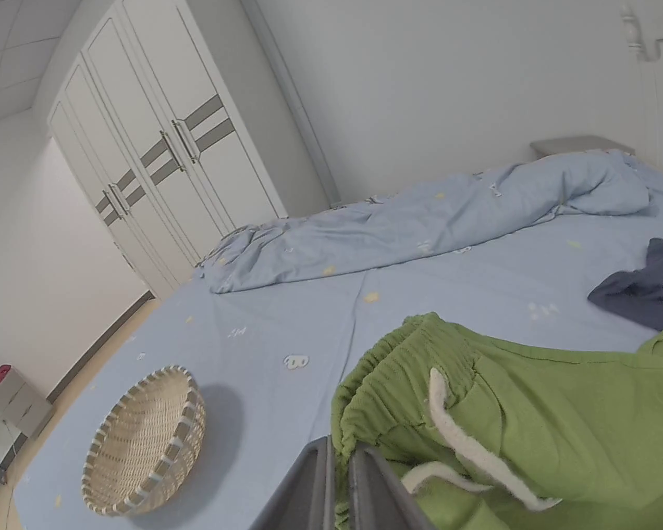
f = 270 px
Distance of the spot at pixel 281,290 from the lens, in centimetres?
~70.1 cm

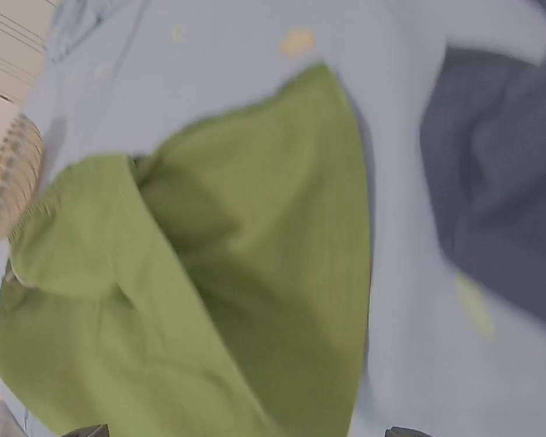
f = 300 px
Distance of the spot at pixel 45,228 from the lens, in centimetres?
~31.5 cm

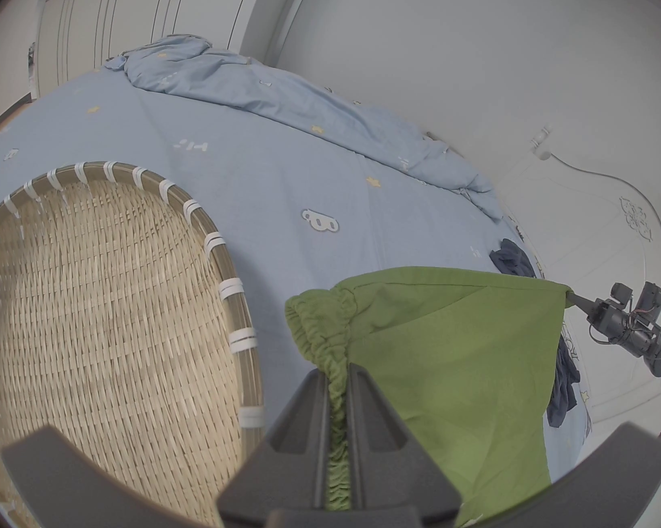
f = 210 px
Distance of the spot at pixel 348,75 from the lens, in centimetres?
~100.9 cm

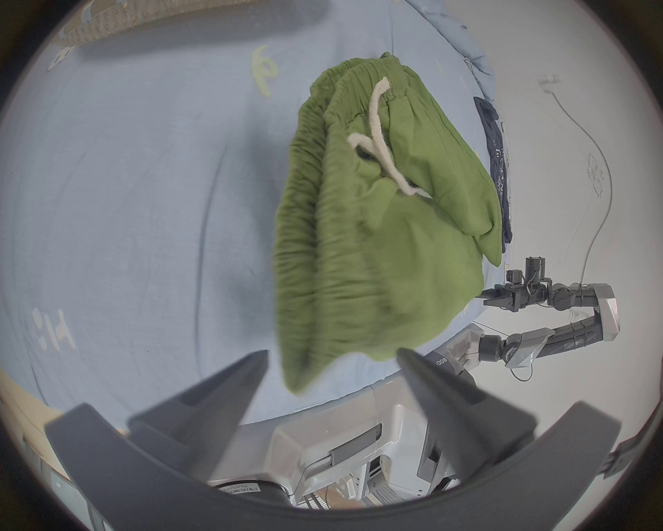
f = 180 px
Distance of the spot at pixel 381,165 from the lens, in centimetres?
~12.0 cm

